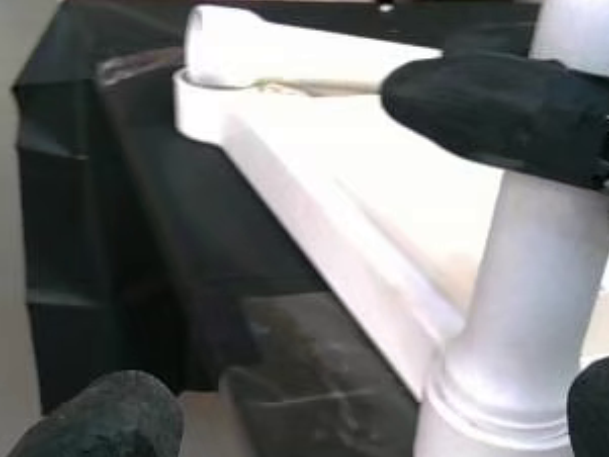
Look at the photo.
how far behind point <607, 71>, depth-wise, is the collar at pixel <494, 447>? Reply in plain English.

The distance from the camera to the collar at pixel <494, 447> minus the distance to point <607, 71> comes out to 55 mm.

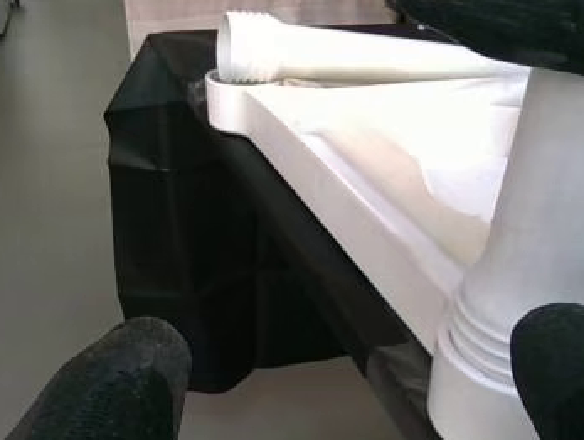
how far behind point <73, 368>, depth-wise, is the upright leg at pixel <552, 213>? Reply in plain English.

The distance from the camera to the upright leg at pixel <552, 213> minus the distance to point <73, 368> comes out to 88 mm.

